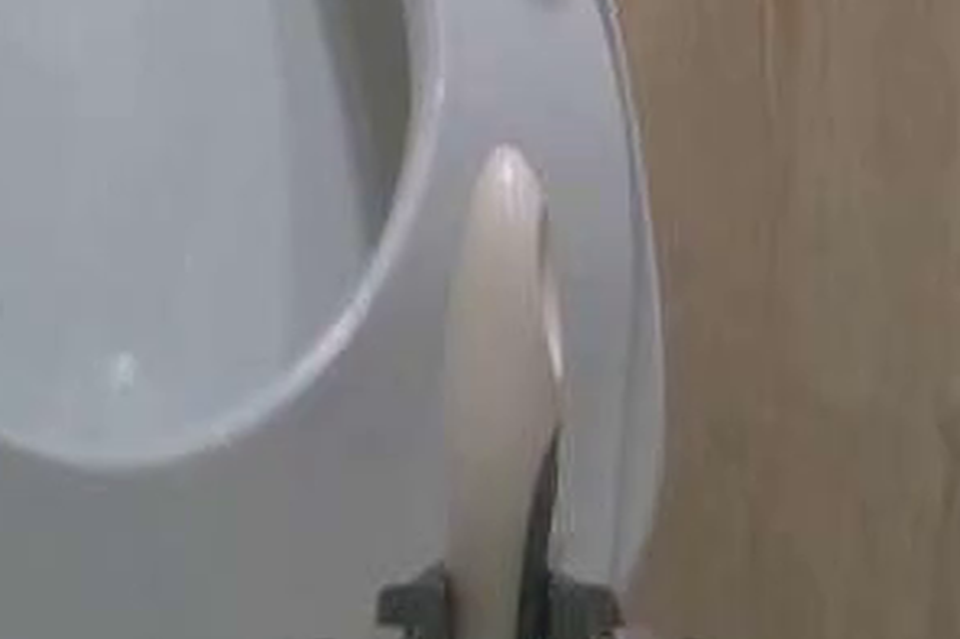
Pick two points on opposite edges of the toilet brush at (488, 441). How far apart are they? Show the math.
Physical span ≈ 2.0 cm
Edge pixels: (445, 441), (559, 441)
Span in pixels = 559 - 445 = 114 px
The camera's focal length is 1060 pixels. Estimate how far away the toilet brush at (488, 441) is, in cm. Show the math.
Distance = focal length * physical span / span in pixels = 1060 * 2.0 / 114 = 18.6 cm
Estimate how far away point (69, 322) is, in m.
0.302
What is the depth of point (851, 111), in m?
0.623
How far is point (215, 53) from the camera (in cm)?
35.0
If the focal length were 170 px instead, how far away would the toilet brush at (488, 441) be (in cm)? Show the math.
Distance = focal length * physical span / span in pixels = 170 * 2.0 / 114 = 3.0 cm
